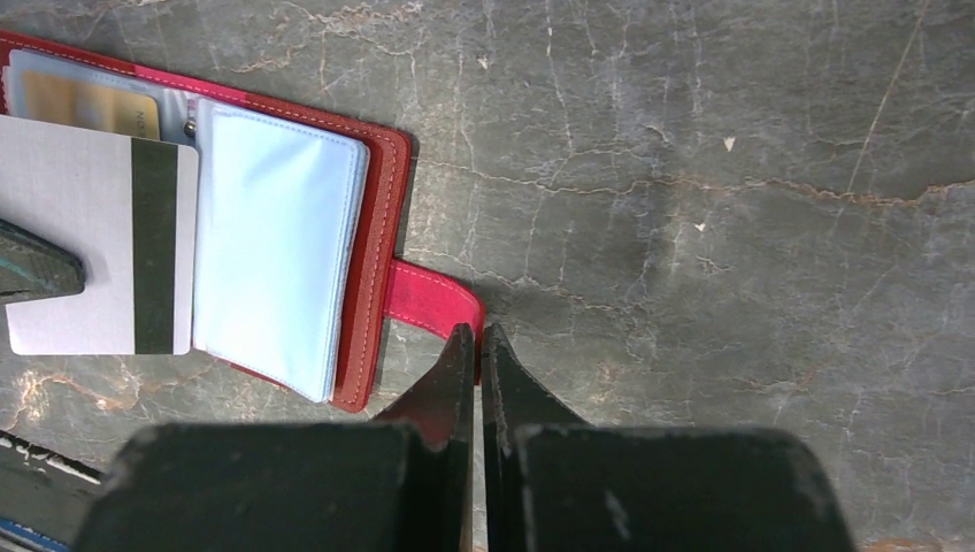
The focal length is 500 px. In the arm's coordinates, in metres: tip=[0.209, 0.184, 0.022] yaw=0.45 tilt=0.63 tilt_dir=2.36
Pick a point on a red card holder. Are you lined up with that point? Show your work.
Red card holder: at (397, 290)
Spot straight below the gripper: (493, 311)
Error right in the picture ~ -0.034 m
Error up in the picture ~ 0.005 m
Picture right, in the arm's axes = (cos(yaw), sin(yaw)) = (cos(0.45), sin(0.45)) = (0.900, 0.435)
Picture up, in the arm's axes = (-sin(yaw), cos(yaw)) = (-0.435, 0.900)
Move = error right * picture right + error up * picture up = -0.034 * (0.900, 0.435) + 0.005 * (-0.435, 0.900) = (-0.033, -0.010) m
Goal = tip + move = (0.209, 0.184) + (-0.033, -0.010) = (0.176, 0.174) m
Distance to move = sqrt((-0.033)**2 + (-0.010)**2) = 0.034 m
Lined up (within 0.02 m)? 0.034 >= 0.02, so no
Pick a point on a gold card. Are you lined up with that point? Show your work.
Gold card: at (69, 102)
Spot straight below the gripper: (493, 311)
Error right in the picture ~ -0.149 m
Error up in the picture ~ 0.067 m
Picture right, in the arm's axes = (cos(yaw), sin(yaw)) = (cos(0.45), sin(0.45)) = (0.900, 0.435)
Picture up, in the arm's axes = (-sin(yaw), cos(yaw)) = (-0.435, 0.900)
Move = error right * picture right + error up * picture up = -0.149 * (0.900, 0.435) + 0.067 * (-0.435, 0.900) = (-0.163, -0.005) m
Goal = tip + move = (0.209, 0.184) + (-0.163, -0.005) = (0.046, 0.179) m
Distance to move = sqrt((-0.163)**2 + (-0.005)**2) = 0.163 m
Lined up (within 0.02 m)? 0.163 >= 0.02, so no
